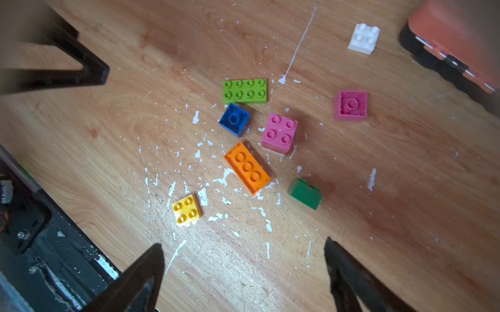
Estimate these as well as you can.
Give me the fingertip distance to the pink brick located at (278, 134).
12.2 cm

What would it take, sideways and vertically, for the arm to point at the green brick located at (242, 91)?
left: 0.6 cm; up: 4.8 cm

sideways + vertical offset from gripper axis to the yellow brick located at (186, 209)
left: 8.1 cm; down: 8.5 cm

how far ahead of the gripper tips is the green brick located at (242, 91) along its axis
20.1 cm

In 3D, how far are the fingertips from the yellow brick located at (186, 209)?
16.6 cm

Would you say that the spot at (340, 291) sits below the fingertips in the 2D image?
yes

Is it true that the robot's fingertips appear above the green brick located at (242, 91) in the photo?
no

